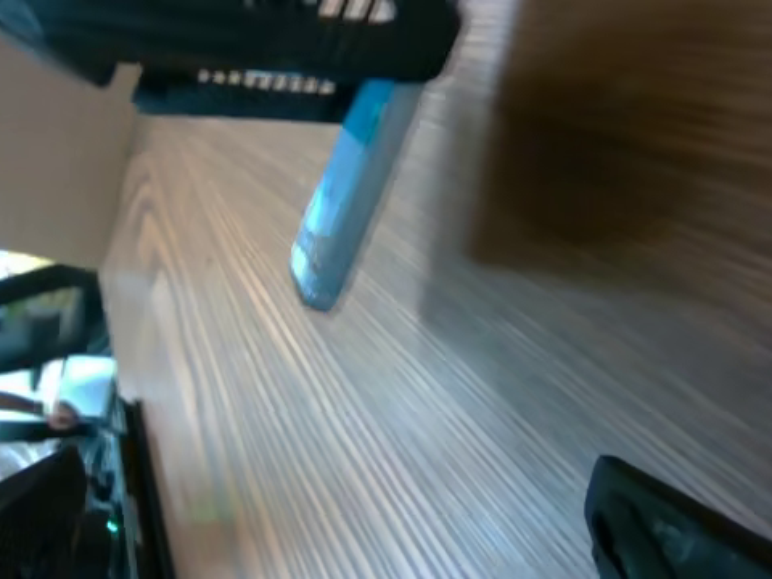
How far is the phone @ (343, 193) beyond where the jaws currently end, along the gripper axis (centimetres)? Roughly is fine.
4 cm
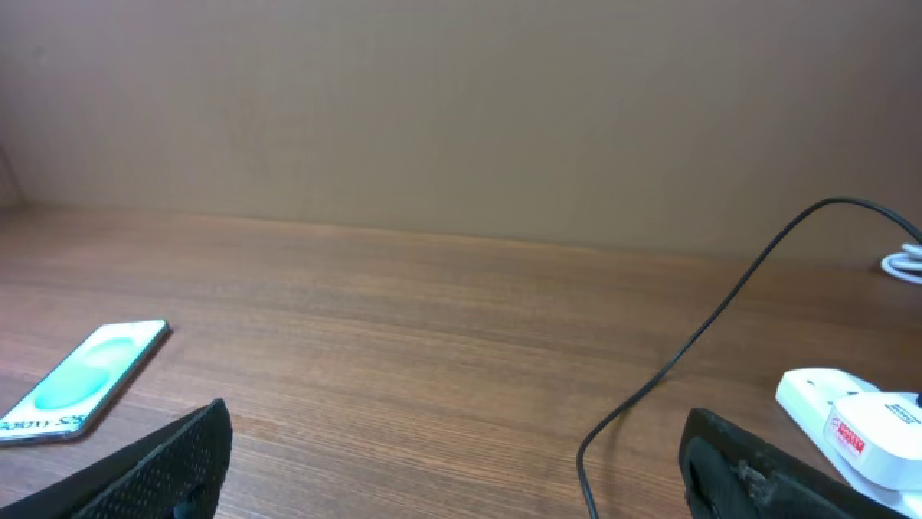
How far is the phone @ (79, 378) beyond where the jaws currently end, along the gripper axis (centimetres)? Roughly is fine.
23 cm
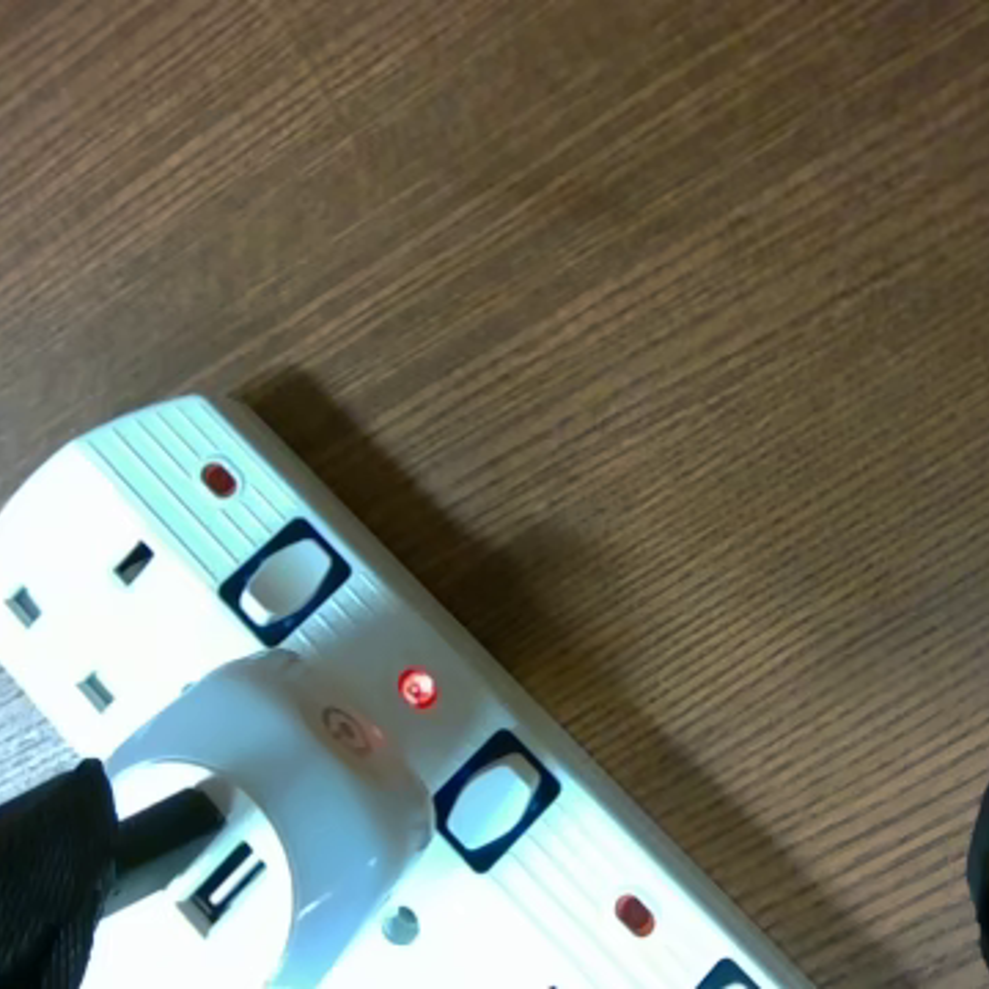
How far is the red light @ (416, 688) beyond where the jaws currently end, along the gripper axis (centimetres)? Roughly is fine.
6 cm
